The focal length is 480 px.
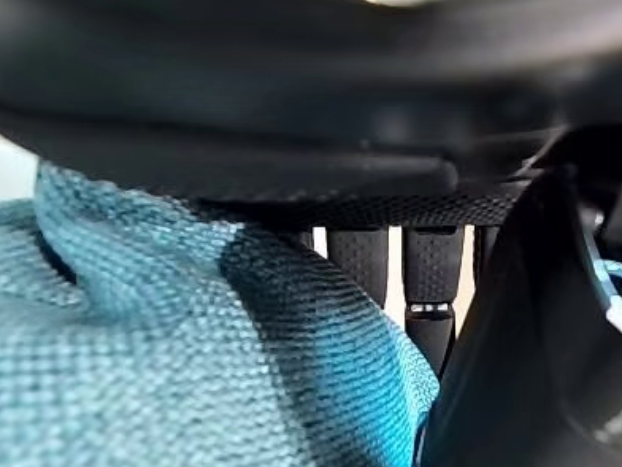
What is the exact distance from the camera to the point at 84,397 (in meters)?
0.068

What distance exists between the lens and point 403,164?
6.1cm

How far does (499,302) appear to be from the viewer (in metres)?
0.066

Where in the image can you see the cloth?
(159, 416)

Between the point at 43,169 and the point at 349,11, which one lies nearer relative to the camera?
the point at 349,11

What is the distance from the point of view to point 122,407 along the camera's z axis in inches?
2.69

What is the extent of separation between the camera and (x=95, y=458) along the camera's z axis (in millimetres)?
66

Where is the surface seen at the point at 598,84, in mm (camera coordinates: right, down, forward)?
(31, -16, 49)

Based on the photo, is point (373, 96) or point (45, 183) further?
point (45, 183)

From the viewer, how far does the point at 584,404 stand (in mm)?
53

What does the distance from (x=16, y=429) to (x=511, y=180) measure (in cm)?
7.6

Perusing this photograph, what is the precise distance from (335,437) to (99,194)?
51mm

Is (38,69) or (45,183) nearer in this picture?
(38,69)

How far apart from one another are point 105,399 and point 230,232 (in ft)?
0.091

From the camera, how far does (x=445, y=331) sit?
13.3 centimetres

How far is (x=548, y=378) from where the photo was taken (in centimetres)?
5.6

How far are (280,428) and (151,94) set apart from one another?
0.049 meters

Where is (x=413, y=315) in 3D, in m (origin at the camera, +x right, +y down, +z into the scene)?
(0.030, 0.024, 0.137)
